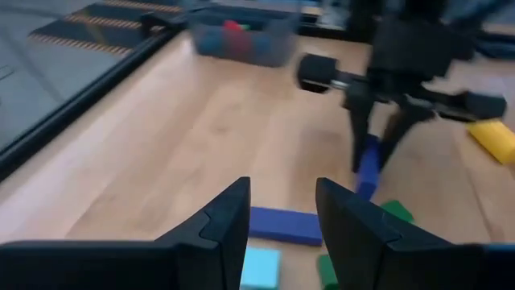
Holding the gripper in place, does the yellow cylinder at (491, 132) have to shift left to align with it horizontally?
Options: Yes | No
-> Yes
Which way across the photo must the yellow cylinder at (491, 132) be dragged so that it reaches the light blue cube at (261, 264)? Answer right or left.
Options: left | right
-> left
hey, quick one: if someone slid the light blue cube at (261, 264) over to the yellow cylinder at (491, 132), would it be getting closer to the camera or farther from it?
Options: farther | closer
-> farther
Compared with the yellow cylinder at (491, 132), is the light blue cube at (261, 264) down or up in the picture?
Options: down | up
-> down
